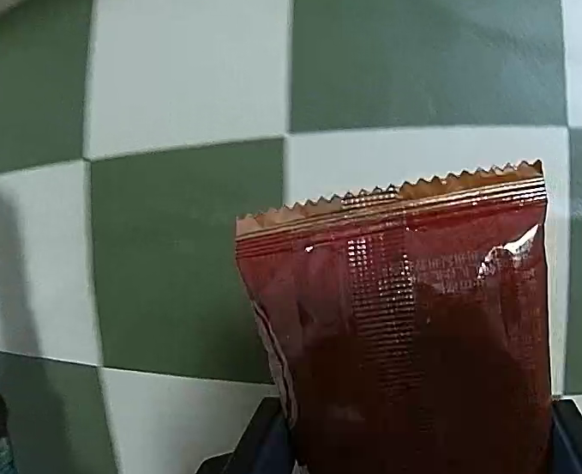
Operator: Find the distance between the surface at column 259, row 232 and the camera.
Robot: Approx. 10.7 cm
Operator: What's the distance from my viewpoint to the dark red snack packet at pixel column 412, row 361?
Robot: Approx. 9.7 cm
Operator: How far from the camera would you say the surface at column 156, row 197 is?
Robot: Approx. 16.2 cm
